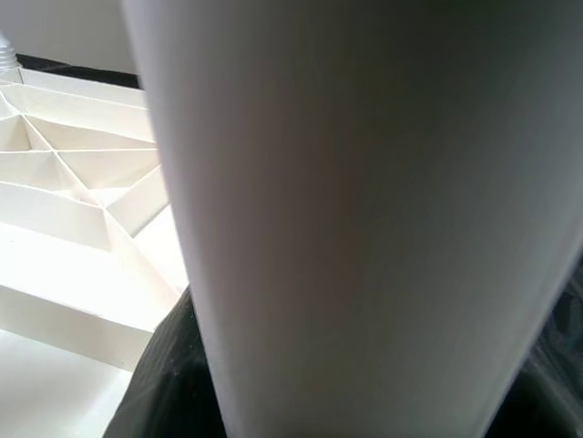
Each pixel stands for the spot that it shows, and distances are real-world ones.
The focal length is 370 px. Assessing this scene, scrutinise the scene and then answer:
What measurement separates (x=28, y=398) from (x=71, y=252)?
0.130 meters

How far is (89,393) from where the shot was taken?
205 mm

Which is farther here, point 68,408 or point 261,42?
point 68,408

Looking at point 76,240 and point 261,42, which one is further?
point 76,240

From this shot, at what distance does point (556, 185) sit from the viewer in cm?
4.8

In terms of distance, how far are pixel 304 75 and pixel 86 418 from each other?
0.224m

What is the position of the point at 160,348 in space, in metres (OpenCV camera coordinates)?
(-0.023, 0.023, 0.063)

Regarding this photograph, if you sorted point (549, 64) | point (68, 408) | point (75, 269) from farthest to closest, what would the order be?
point (75, 269)
point (68, 408)
point (549, 64)

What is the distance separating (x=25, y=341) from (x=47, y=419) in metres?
0.064

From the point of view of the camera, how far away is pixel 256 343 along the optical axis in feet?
0.200

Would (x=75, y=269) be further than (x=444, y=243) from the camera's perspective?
Yes

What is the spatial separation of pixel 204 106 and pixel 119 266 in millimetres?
280

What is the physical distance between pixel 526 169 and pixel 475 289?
0.018 metres

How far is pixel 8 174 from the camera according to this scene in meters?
0.342

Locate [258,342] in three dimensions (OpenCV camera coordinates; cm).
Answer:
(-0.6, 2.1, 6.1)

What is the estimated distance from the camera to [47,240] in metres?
0.309

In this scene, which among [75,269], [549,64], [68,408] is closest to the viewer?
[549,64]

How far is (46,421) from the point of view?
189 millimetres

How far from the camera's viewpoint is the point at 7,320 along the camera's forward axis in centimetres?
23.3

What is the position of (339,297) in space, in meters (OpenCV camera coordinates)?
(0.007, 0.012, 0.053)

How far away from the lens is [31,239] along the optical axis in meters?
0.305

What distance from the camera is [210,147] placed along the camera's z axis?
0.050 meters
